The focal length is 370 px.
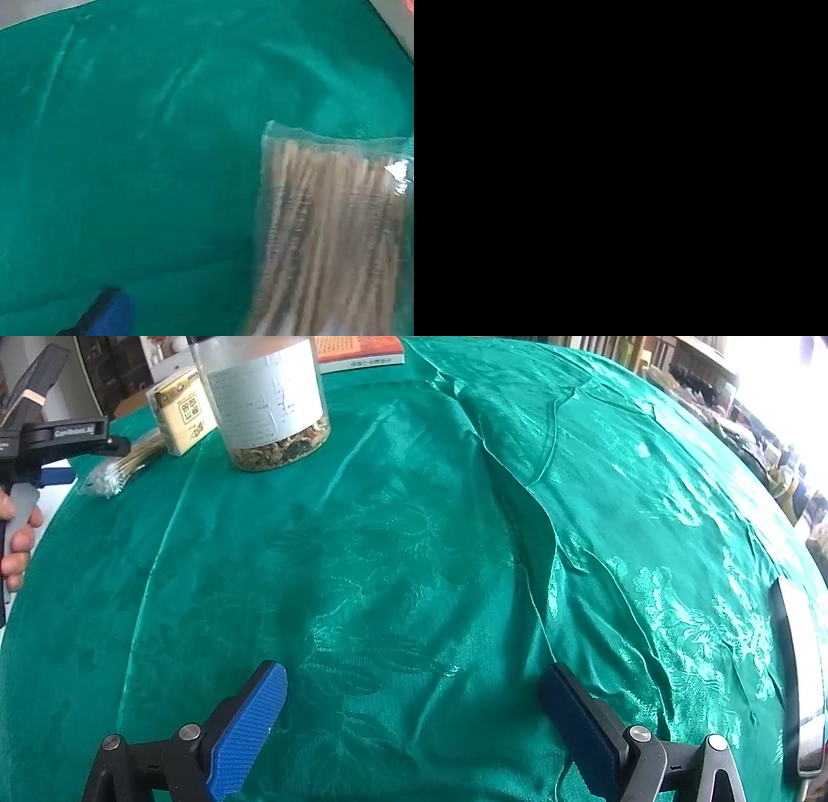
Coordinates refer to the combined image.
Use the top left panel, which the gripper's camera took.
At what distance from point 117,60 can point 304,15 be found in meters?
0.140

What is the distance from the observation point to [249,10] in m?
0.262

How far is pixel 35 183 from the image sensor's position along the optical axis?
7.55 inches

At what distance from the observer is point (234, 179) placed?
0.172 metres

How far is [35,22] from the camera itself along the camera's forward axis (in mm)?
319

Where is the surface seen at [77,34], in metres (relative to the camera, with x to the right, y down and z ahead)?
(-0.112, -0.111, 0.282)

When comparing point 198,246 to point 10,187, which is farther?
point 10,187

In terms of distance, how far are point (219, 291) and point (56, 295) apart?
0.076m

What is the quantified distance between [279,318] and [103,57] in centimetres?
21.8

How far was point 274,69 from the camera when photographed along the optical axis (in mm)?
215

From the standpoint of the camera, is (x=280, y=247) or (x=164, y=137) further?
(x=164, y=137)

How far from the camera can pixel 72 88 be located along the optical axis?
0.237 m

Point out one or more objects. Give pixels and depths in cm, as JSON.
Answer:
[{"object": "cotton swab bag", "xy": [329, 292], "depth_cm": 10.4}, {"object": "green tablecloth", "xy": [150, 112], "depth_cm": 20.8}]

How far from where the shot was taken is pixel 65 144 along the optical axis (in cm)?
20.5

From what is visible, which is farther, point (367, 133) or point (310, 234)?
point (367, 133)

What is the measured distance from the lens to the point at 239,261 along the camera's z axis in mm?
147

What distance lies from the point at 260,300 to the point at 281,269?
13 millimetres

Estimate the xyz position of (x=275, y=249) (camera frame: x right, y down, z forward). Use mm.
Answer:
(23, 28, 122)
